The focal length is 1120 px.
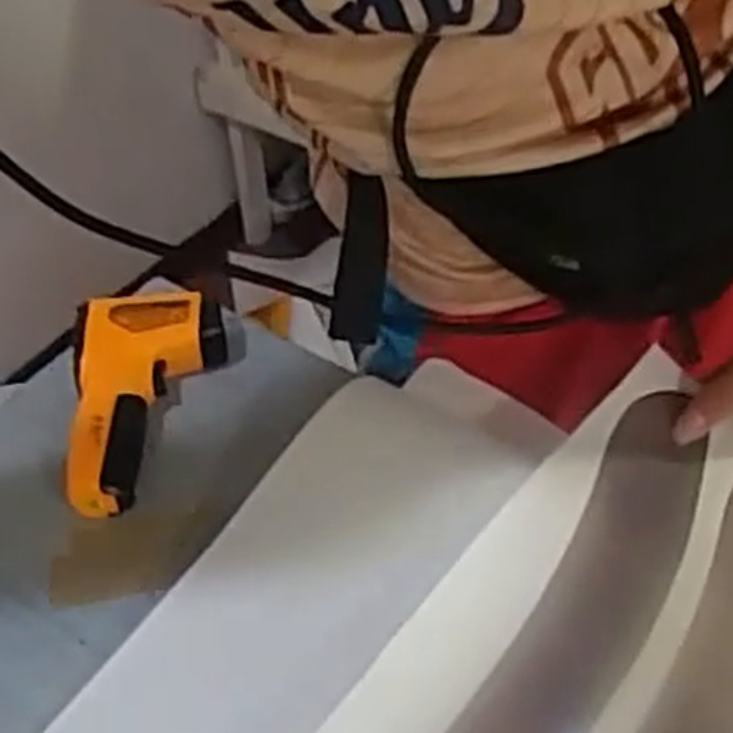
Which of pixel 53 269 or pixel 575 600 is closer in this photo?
pixel 575 600

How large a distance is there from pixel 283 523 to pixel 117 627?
98 mm

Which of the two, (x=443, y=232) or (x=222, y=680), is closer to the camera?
(x=222, y=680)

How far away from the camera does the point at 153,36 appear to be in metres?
1.817

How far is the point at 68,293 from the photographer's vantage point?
1.707 m

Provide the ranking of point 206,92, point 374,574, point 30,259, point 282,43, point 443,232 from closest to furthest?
point 282,43 < point 374,574 < point 443,232 < point 30,259 < point 206,92

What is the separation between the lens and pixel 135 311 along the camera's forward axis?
659mm

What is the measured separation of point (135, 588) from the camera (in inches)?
22.26

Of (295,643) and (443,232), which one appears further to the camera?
(443,232)

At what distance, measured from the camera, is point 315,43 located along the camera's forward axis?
1.602 ft

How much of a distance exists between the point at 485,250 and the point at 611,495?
5.72 inches

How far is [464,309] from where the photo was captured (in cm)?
63.2

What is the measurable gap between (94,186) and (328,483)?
127.7 cm

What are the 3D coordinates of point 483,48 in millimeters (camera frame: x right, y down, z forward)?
(48, -131, 495)

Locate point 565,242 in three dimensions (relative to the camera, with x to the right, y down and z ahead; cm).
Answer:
(9.9, -6.0, 58.2)

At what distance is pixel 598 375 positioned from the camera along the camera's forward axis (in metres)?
0.694

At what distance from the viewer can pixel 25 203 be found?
1690 millimetres

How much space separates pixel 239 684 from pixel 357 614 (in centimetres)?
6.6

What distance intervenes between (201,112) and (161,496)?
1368 mm

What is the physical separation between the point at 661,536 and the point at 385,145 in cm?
22.8

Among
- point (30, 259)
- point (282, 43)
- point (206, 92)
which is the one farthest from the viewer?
point (206, 92)

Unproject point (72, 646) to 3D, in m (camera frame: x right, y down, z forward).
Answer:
(-0.145, 0.137, 0.528)

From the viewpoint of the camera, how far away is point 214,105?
1.892 meters
